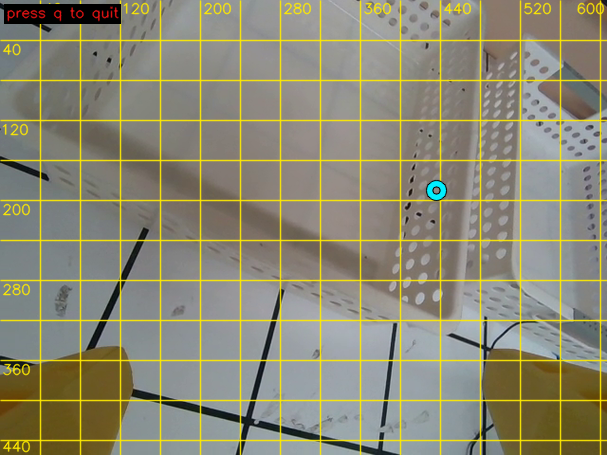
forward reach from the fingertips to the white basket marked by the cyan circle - 209 millimeters
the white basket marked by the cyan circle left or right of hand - right
